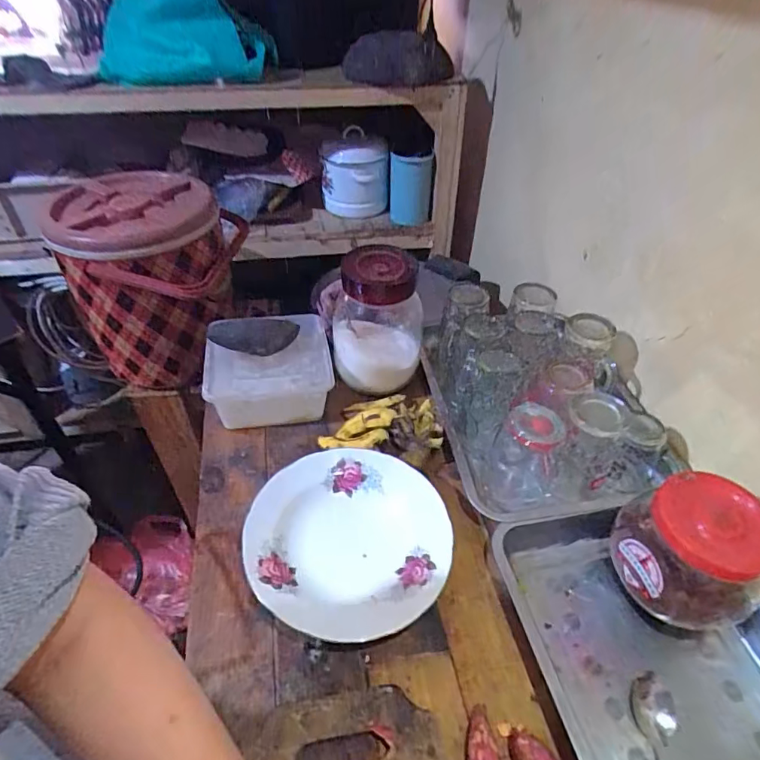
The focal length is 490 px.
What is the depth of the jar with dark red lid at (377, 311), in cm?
69.6
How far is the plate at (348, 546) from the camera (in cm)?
54.7
